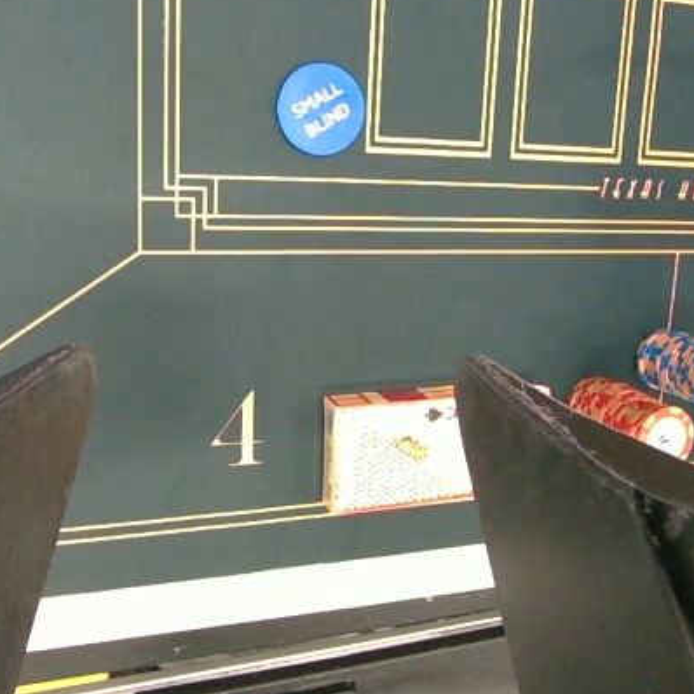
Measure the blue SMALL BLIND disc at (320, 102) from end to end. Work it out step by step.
Actual size: about 4.9 cm
Opposite edges: (320, 61), (320, 156)
Apparent size = 156 - 61 = 95 px
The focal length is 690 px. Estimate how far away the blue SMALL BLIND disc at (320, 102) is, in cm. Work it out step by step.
Depth = focal length * actual size / apparent size = 690 * 4.9 / 95 = 35.6 cm
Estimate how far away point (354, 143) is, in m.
0.376
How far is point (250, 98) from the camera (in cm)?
35.7
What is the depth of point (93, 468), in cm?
36.7
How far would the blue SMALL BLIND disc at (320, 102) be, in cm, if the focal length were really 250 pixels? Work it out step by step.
Depth = focal length * actual size / apparent size = 250 * 4.9 / 95 = 12.9 cm
